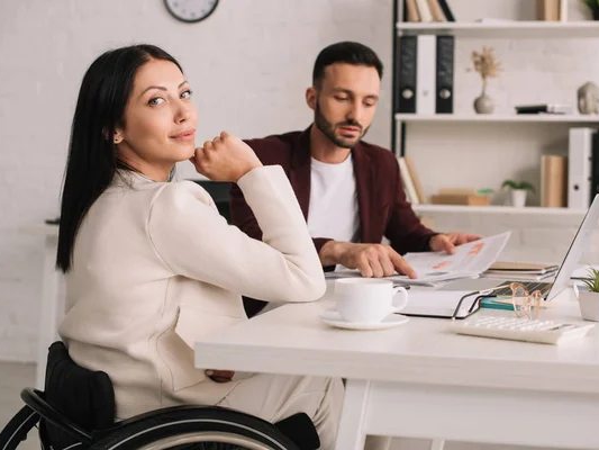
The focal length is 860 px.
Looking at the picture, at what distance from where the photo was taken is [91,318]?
1290 millimetres

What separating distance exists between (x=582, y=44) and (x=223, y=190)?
1722 millimetres

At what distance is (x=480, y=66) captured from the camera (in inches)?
143

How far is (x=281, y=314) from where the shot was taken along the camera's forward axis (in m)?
1.33

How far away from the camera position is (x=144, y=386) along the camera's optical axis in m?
1.27

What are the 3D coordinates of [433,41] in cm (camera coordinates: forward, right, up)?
(347, 54, 74)

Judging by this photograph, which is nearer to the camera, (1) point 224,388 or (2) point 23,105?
(1) point 224,388

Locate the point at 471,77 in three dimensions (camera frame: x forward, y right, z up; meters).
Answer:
(3.81, 0.77, 0.66)

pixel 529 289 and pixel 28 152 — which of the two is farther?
pixel 28 152

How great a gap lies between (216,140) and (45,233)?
2.43 meters

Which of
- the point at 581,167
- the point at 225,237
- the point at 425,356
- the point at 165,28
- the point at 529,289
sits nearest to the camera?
the point at 425,356

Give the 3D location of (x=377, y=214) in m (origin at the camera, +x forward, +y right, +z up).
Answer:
(2.50, 0.23, 0.03)

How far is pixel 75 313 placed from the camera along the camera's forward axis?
1317 mm

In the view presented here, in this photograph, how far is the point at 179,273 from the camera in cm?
127

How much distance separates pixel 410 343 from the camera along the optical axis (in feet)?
3.54

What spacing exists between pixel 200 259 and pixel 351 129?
1280 mm

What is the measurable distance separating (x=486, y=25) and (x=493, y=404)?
2.68 metres

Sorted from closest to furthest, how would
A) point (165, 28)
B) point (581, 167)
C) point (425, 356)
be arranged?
1. point (425, 356)
2. point (581, 167)
3. point (165, 28)

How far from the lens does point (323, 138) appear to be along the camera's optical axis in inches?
98.7

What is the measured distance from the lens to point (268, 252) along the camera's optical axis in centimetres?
130

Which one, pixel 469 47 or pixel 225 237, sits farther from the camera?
pixel 469 47

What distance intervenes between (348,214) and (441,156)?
145 cm

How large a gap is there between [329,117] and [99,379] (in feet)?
4.71
